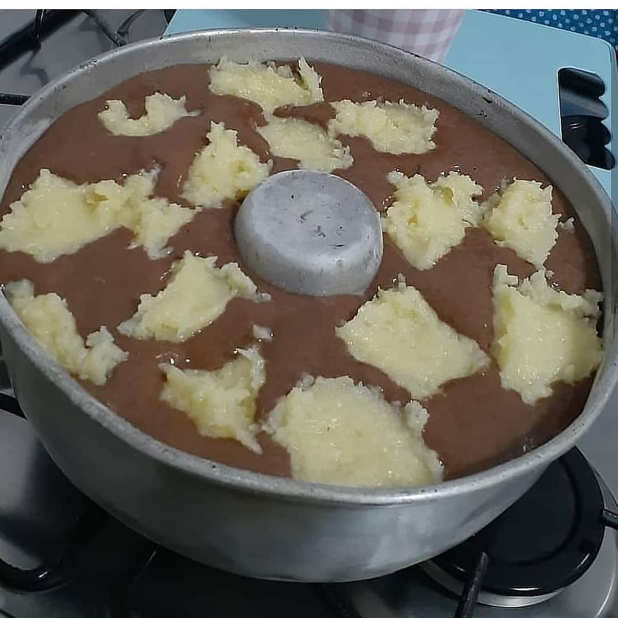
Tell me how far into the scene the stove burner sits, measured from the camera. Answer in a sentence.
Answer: The camera sees the stove burner at a depth of 54.1 cm.
